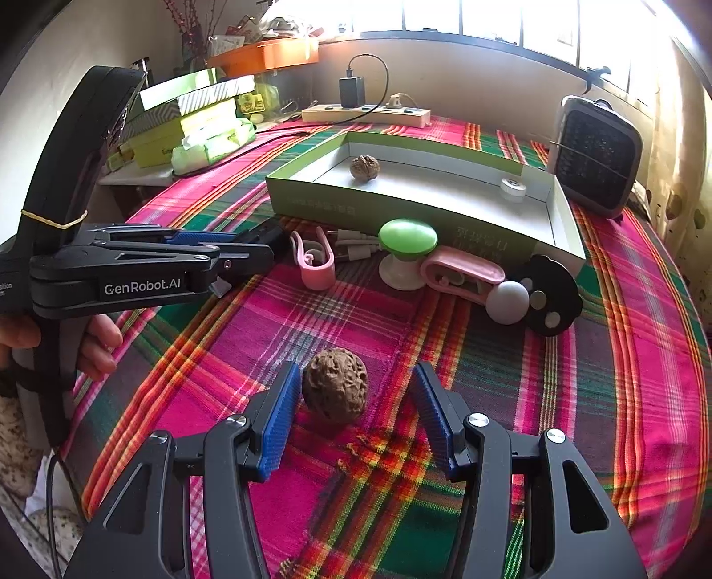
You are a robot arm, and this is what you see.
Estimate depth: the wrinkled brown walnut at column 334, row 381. ~9.9 centimeters
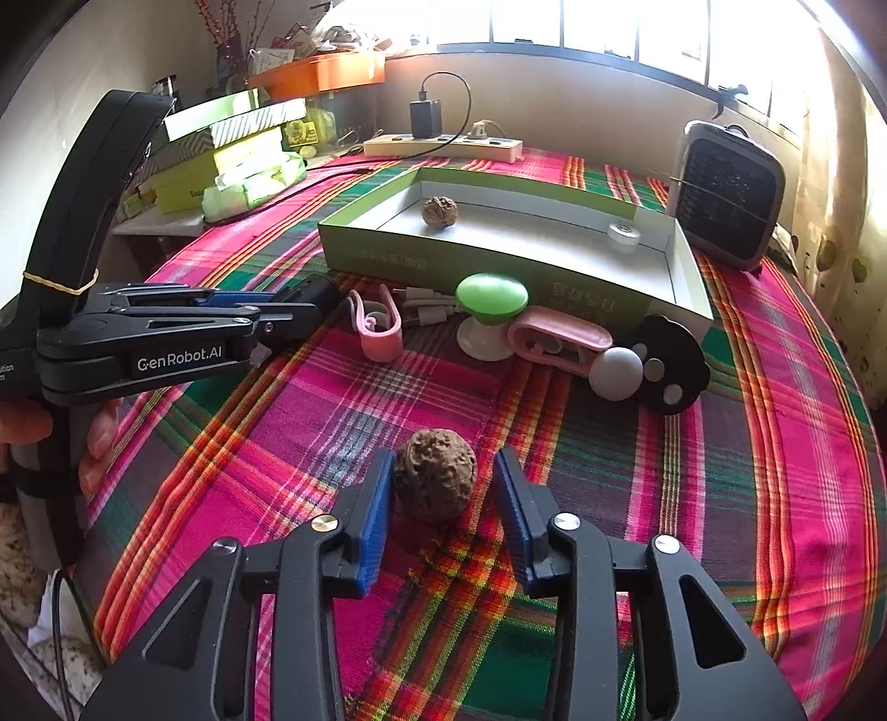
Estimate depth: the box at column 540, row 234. ~25.0 centimeters
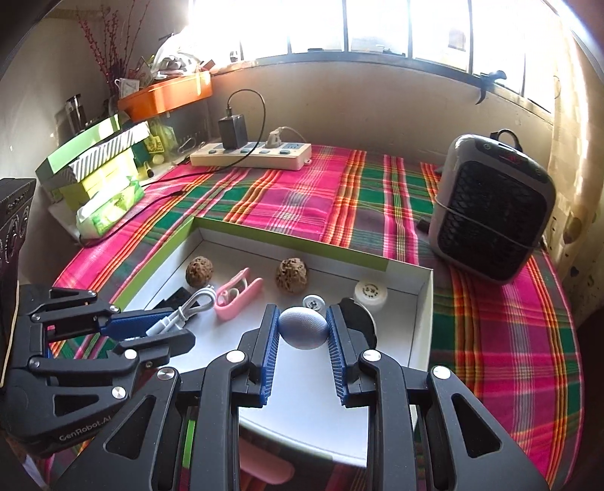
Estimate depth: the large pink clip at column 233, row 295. ~19.3 centimeters
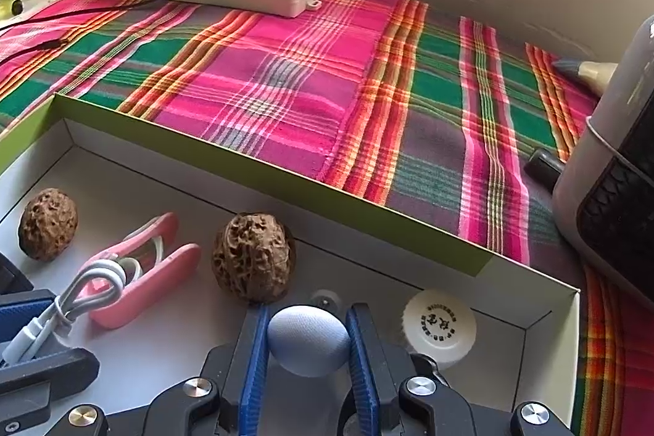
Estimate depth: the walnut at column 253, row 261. ~11.6 centimeters
